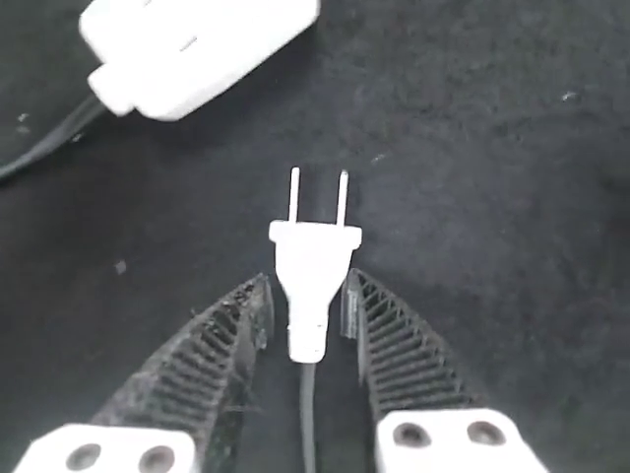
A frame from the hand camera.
[request] Find the distance between the point at (115, 29) and the camera.
[reply] 10.2 cm
[request] Say whether the plug at (313, 251) is located less than 30 cm from the camera that shot this. True or false?
[reply] true
[request] I'm wondering how far the plug at (313, 251) is from the point at (117, 418).
[reply] 5.7 cm
[request] Which is closer: the point at (117, 418), the point at (346, 111)?
[reply] the point at (117, 418)
